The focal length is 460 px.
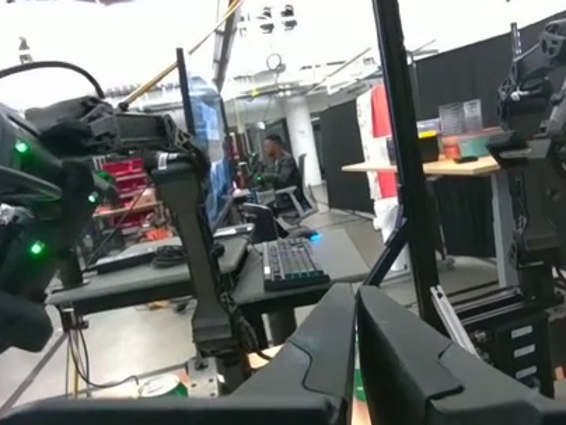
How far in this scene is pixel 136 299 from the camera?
3.621ft

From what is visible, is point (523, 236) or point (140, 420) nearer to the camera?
point (140, 420)

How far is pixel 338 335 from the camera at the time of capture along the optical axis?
7.5cm

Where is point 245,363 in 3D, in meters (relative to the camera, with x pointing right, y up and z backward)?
(-0.062, -0.256, -0.768)

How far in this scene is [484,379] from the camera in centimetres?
6.0

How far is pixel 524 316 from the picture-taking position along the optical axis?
0.820m

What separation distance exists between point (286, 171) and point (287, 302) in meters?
3.918

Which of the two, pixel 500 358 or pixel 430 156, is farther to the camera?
pixel 430 156

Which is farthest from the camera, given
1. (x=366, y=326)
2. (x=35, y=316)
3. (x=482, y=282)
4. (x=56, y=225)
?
(x=482, y=282)

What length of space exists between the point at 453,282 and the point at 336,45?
2924 mm

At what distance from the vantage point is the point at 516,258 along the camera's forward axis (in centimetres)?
84.1

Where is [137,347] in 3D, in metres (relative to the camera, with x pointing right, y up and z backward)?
(-1.021, -0.953, -3.254)

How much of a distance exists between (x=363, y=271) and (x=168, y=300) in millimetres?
474

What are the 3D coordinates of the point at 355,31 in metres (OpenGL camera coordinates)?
(0.771, 1.916, -4.811)

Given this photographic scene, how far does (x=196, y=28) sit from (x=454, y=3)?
2.200 m

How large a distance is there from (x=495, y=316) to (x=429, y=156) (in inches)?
80.84

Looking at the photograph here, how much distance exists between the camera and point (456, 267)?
11.247 feet

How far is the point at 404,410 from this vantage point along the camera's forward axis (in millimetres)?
67

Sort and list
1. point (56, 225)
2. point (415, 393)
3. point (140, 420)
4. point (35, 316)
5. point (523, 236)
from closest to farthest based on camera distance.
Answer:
1. point (140, 420)
2. point (415, 393)
3. point (35, 316)
4. point (56, 225)
5. point (523, 236)

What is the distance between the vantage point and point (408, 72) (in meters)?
0.743

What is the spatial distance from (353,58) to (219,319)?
4.642 meters

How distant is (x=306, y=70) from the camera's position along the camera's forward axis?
16.256ft

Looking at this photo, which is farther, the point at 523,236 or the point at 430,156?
the point at 430,156
